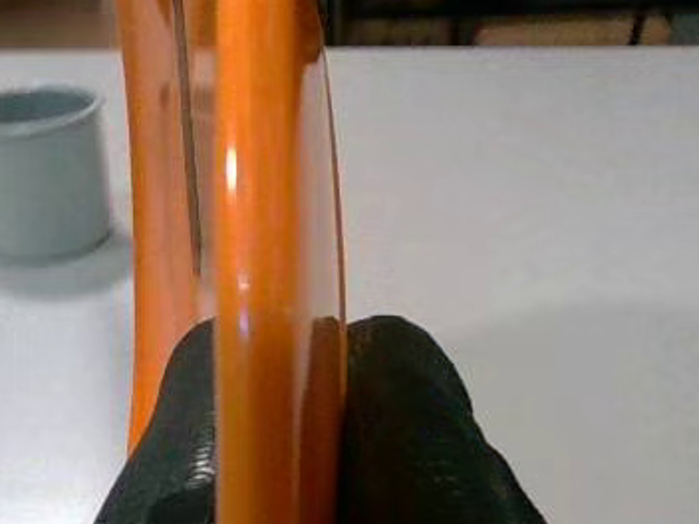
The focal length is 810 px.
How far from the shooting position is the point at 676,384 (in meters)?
0.336

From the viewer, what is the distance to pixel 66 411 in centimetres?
30.6

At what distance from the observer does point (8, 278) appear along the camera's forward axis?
391 mm

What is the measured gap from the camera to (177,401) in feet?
0.231

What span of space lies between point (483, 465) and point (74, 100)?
0.403 meters

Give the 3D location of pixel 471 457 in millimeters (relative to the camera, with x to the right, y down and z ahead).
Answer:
(10, 16, 68)

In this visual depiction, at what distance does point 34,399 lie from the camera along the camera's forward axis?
0.313 metres

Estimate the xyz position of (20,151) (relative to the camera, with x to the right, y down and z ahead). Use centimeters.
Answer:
(-15.8, -5.3, 37.4)

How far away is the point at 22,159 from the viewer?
37.6cm

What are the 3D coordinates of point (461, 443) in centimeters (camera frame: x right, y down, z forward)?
(0.9, 1.5, 6.9)

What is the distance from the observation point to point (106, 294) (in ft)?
1.247

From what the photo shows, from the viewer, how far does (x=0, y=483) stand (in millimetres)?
271

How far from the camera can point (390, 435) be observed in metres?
0.069
